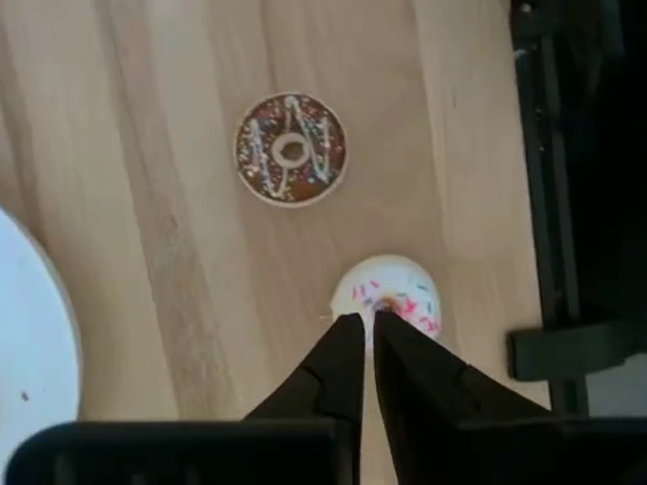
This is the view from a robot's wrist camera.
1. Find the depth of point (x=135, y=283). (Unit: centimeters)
Around 20.1 cm.
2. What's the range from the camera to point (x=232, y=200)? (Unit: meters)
Estimated at 0.203 m.
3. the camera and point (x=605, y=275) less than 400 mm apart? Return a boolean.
true
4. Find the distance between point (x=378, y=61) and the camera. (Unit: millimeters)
Depth: 204 mm.
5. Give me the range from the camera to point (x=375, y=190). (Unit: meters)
0.209 m.
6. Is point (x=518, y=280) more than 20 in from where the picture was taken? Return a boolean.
false
